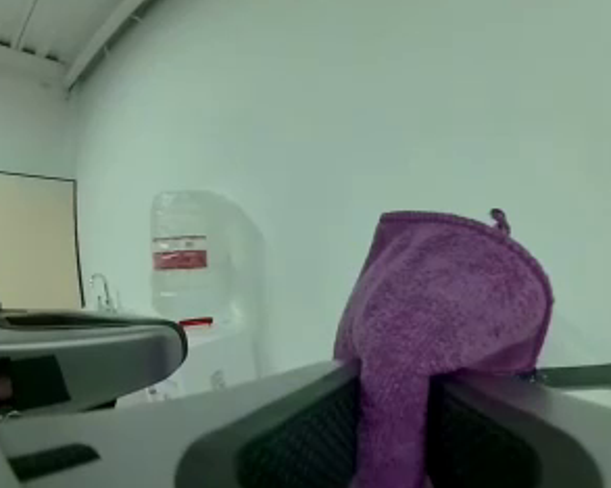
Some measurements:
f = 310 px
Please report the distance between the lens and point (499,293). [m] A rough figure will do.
Point (499,293) sits about 0.09 m away.
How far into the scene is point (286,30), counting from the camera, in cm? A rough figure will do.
103 cm, roughly.
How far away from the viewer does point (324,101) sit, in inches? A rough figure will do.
That's 37 in.
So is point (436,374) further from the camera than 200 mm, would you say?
no
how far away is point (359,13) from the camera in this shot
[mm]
The depth is 851 mm.
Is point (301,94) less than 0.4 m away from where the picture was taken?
no
